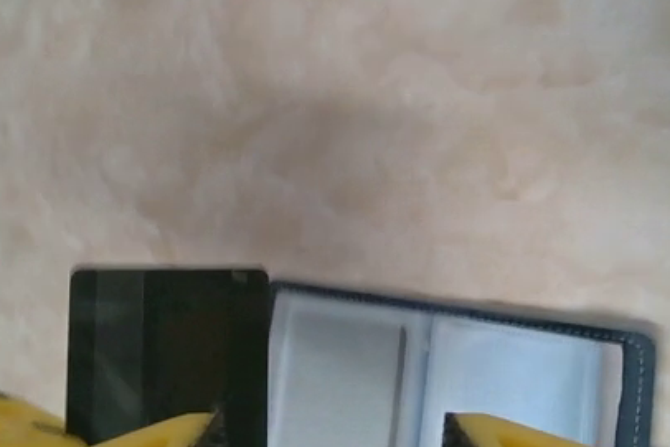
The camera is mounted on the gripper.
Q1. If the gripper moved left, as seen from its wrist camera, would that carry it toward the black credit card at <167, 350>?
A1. yes

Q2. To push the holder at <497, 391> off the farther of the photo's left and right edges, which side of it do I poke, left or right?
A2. right

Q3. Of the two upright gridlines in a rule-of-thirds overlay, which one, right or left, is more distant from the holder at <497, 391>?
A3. left

